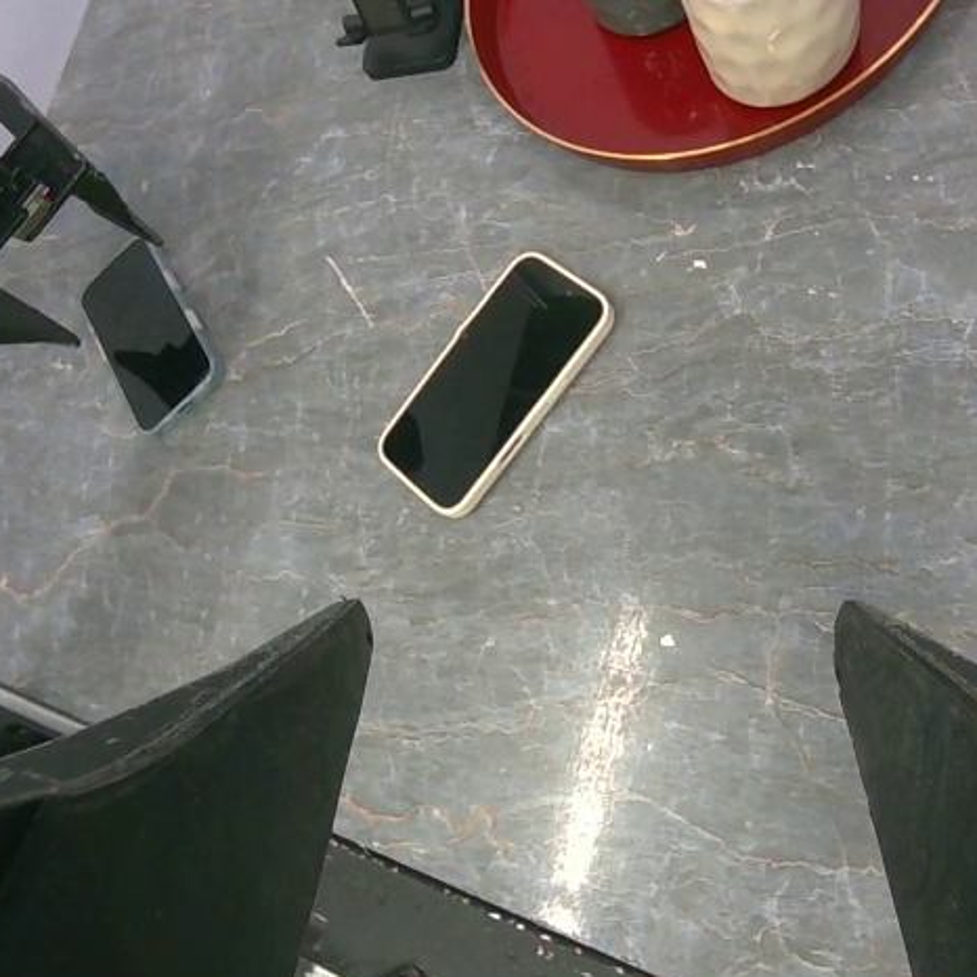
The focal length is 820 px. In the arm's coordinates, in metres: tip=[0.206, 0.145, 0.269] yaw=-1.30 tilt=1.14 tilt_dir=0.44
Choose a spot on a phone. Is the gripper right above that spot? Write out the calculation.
Phone: pixel (537, 326)
Going straight down, the gripper lands at: (794, 675)
Error right in the image ~ -0.129 m
Error up in the image ~ 0.194 m
Image right, in the arm's axes = (cos(yaw), sin(yaw)) = (cos(-1.30), sin(-1.30)) = (0.267, -0.964)
Image up, in the arm's axes = (-sin(yaw), cos(yaw)) = (0.964, 0.267)
Move = error right * image right + error up * image up = -0.129 * (0.267, -0.964) + 0.194 * (0.964, 0.267) = (0.153, 0.176) m
Target = tip + move = (0.206, 0.145) + (0.153, 0.176) = (0.359, 0.321) m
Distance to move = sqrt(0.153**2 + 0.176**2) = 0.233 m
Lined up (within 0.02 m)? 0.233 >= 0.02, so no
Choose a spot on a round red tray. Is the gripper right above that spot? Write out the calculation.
Round red tray: pixel (630, 103)
Going straight down, the gripper lands at: (794, 675)
Error right in the image ~ -0.074 m
Error up in the image ~ 0.329 m
Image right, in the arm's axes = (cos(yaw), sin(yaw)) = (cos(-1.30), sin(-1.30)) = (0.267, -0.964)
Image up, in the arm's axes = (-sin(yaw), cos(yaw)) = (0.964, 0.267)
Move = error right * image right + error up * image up = -0.074 * (0.267, -0.964) + 0.329 * (0.964, 0.267) = (0.297, 0.159) m
Target = tip + move = (0.206, 0.145) + (0.297, 0.159) = (0.503, 0.304) m
Distance to move = sqrt(0.297**2 + 0.159**2) = 0.337 m
Lined up (within 0.02 m)? 0.337 >= 0.02, so no
